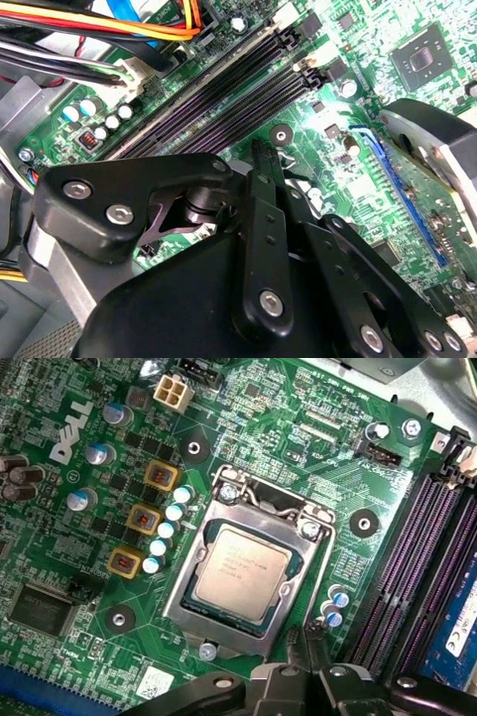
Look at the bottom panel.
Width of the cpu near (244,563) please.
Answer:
About 3.1 cm across.
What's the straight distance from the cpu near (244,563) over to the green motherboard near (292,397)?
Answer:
The distance is about 6.9 cm.
